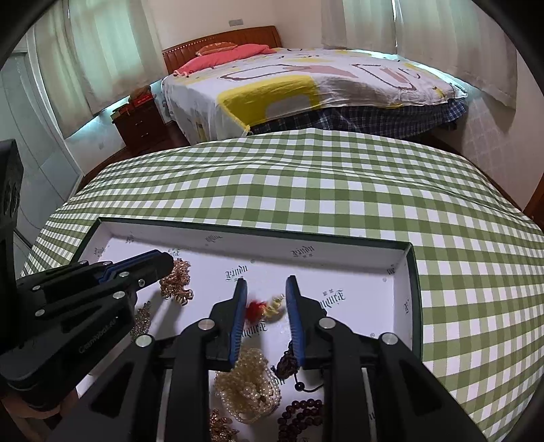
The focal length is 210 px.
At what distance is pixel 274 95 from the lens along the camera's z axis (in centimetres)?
35.1

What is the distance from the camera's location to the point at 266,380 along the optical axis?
10.7 cm

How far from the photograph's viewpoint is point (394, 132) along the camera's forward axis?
0.566 meters

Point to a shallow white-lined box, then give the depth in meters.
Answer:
(340, 251), 0.140 meters

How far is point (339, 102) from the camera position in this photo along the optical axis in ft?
1.332

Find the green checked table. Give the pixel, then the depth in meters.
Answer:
(306, 190), 0.205 meters

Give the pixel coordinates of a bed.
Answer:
(306, 85)

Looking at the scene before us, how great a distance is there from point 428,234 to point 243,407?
0.207 m

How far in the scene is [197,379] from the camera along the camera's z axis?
0.050m

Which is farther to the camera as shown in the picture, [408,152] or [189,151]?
[189,151]

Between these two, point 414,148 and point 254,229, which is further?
point 414,148

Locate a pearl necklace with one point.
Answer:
[248, 384]

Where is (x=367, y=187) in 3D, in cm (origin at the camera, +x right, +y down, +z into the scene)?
(10.5, -4.7, 19.2)

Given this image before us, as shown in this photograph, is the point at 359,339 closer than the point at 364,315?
Yes

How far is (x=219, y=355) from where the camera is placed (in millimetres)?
66

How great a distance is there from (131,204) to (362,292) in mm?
318

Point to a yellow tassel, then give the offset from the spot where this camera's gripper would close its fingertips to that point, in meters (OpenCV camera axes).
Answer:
(272, 309), offset (0.004, 0.016, 0.009)

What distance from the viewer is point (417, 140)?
0.670 m

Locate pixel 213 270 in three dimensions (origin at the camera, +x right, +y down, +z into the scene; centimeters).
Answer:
(-4.4, 3.1, 17.2)

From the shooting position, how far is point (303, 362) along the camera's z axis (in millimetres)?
66

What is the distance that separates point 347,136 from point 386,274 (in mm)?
257

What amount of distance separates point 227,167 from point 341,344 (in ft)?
0.770
